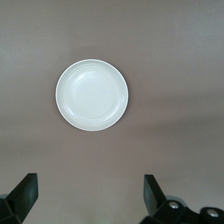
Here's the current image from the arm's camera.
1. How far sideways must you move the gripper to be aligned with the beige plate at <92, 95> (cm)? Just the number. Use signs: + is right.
-2
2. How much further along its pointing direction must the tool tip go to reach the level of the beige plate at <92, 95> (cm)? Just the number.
36
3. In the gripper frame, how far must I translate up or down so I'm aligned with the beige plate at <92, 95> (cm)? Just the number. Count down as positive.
-7
